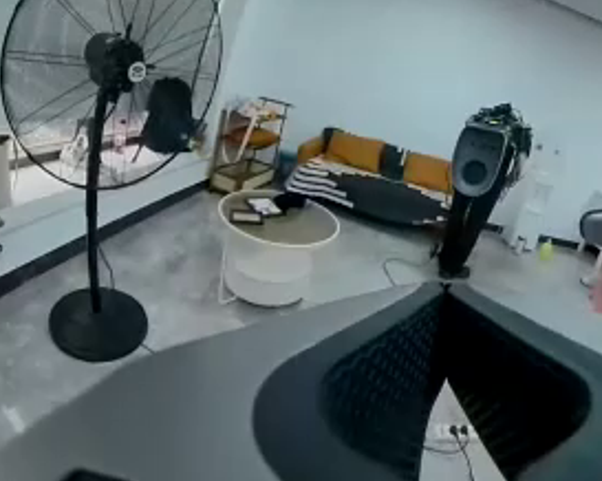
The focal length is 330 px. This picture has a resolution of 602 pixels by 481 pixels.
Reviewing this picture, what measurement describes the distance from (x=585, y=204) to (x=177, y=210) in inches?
159.40

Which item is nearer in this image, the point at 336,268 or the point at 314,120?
the point at 336,268

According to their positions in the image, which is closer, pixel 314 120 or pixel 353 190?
pixel 353 190

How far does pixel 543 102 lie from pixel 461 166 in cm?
190.2

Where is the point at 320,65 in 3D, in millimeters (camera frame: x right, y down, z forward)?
(101, -1719, 3127)

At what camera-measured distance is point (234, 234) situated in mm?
1654

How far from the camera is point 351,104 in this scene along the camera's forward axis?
320.7 cm

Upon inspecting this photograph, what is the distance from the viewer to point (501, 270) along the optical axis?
262.0cm

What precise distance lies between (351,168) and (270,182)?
2.645ft

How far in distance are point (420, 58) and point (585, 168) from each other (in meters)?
2.32

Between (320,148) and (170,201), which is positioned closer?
(170,201)

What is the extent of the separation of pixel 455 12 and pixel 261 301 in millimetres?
3103

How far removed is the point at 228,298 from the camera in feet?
6.19

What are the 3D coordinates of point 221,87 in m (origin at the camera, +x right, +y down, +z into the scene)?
(-0.673, -1.116, 2.538)

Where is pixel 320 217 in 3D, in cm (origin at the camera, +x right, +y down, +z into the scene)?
(10.5, -12.4, 192.1)

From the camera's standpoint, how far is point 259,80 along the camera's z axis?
9.879 ft

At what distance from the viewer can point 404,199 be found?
289.4cm

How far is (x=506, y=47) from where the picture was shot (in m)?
2.53

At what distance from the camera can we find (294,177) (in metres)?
3.01

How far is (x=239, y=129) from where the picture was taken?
111.16 inches

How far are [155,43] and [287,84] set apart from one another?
2.43 metres
